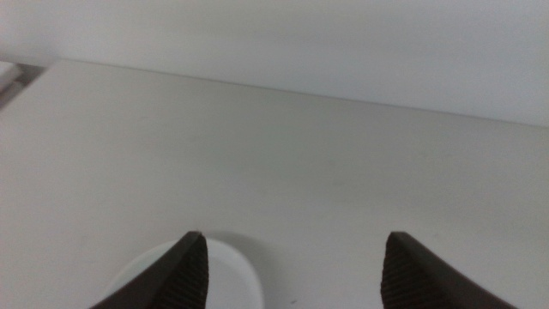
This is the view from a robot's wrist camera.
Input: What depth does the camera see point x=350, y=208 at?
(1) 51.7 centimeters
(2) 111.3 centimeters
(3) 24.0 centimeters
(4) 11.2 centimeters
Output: 1
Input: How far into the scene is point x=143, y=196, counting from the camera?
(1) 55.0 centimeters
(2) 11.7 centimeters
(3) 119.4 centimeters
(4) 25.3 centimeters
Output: 1
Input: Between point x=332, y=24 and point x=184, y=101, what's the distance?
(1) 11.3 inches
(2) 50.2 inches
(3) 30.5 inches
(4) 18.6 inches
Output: 1
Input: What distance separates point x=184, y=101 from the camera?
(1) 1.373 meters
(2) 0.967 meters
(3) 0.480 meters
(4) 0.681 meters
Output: 4
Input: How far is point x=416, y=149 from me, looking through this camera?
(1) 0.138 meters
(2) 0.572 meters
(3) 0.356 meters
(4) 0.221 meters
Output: 2
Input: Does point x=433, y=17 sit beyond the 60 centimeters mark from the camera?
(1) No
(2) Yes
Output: 1
